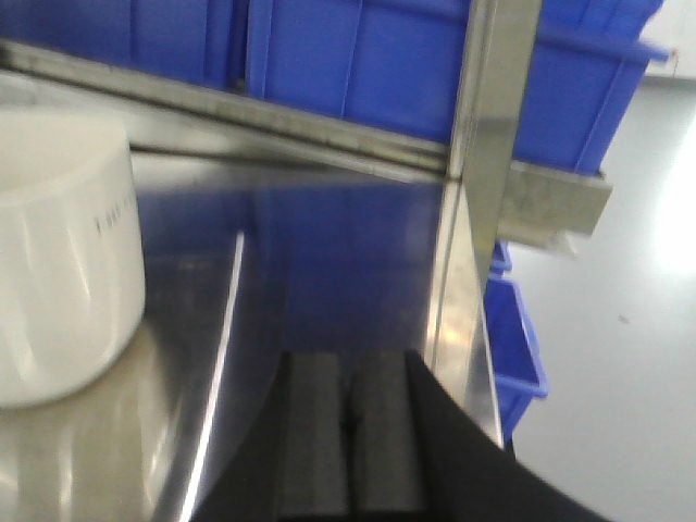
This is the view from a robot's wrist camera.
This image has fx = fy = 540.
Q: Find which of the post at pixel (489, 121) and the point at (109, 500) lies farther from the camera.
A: The post at pixel (489, 121).
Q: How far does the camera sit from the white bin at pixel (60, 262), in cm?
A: Approximately 26.2cm.
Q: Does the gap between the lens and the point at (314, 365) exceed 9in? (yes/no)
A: No.
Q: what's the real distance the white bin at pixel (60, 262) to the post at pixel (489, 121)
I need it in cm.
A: Approximately 41.6cm.
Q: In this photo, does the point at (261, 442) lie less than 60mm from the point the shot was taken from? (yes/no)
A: No.
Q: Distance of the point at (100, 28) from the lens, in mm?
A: Approximately 655mm.
